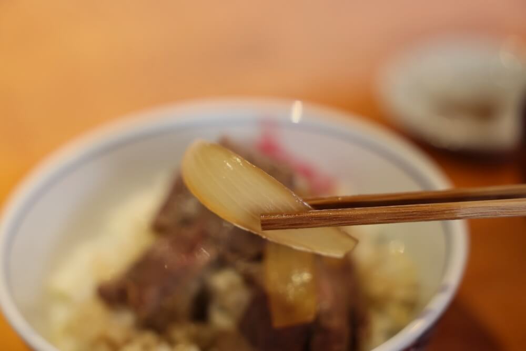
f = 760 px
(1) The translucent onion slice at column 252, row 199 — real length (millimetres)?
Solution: 55
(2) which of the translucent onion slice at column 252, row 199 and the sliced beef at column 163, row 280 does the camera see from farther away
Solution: sliced beef
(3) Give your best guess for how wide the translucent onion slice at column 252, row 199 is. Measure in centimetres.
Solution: 1.7
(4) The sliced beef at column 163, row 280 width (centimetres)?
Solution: 2.7
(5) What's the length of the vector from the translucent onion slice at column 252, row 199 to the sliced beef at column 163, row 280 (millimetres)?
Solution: 63
